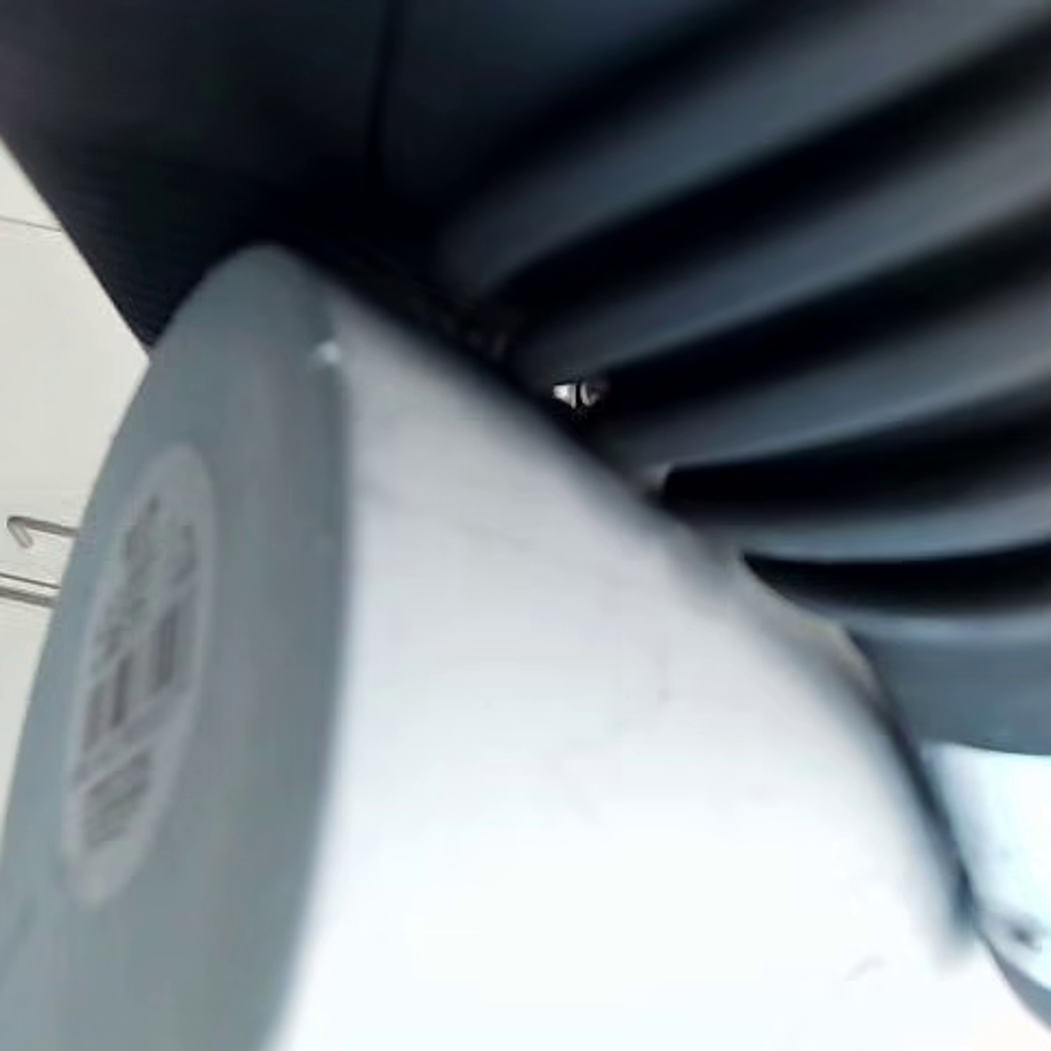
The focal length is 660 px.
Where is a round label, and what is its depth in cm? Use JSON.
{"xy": [139, 684], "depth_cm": 6.8}
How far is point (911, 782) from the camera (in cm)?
7.4
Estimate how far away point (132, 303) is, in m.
0.078
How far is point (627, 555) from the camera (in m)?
0.063
